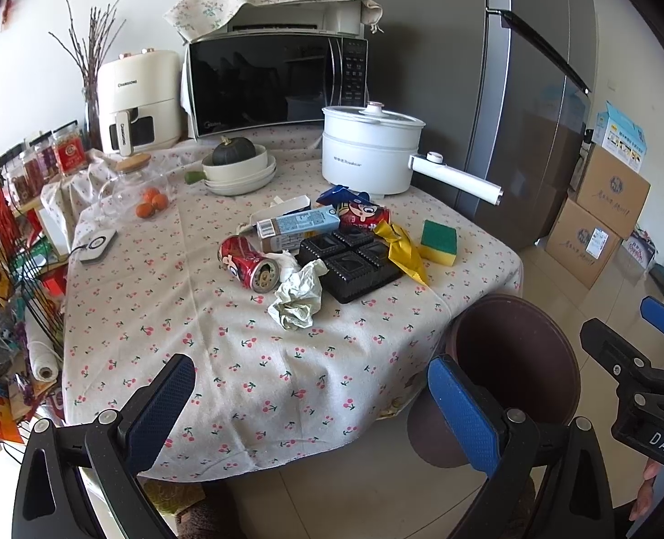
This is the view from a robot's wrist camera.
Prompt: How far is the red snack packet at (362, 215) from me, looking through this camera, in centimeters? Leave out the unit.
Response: 42.9

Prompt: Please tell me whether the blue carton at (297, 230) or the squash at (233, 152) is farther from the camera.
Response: squash

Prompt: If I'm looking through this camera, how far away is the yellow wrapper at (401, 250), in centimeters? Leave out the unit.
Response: 36.3

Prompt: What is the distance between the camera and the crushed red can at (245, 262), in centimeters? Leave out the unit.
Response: 33.0

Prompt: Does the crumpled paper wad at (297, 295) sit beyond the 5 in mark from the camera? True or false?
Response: true

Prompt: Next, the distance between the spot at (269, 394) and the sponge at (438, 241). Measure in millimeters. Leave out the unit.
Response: 328

